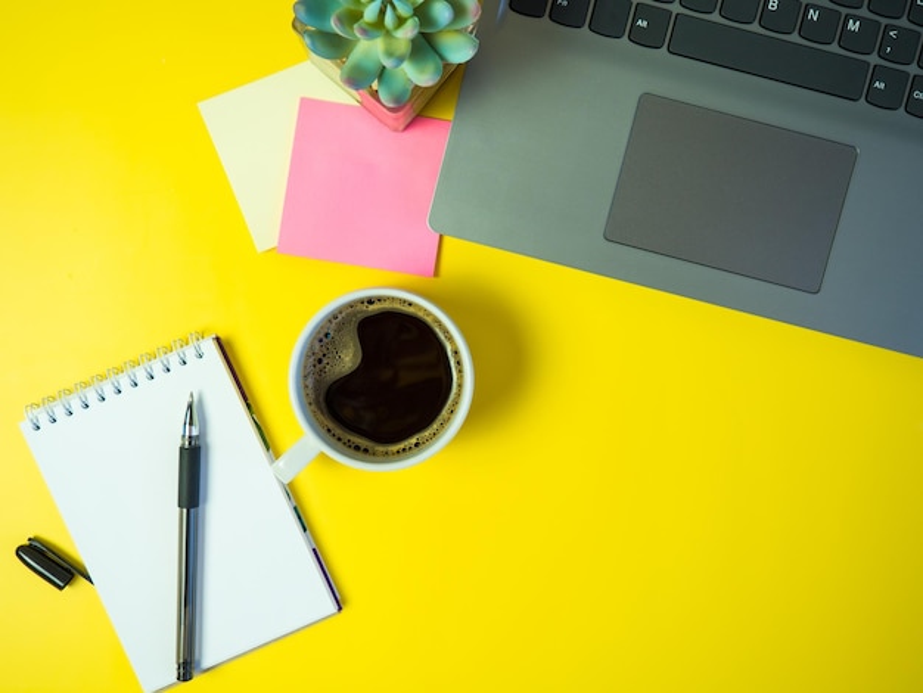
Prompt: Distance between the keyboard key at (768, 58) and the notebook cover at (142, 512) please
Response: Approximately 36.5 cm

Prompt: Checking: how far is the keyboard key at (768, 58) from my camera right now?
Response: Approximately 55.1 cm

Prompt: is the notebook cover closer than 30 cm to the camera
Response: No

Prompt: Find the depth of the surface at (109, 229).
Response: Approximately 60.1 cm

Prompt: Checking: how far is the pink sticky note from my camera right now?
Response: Approximately 59.5 cm

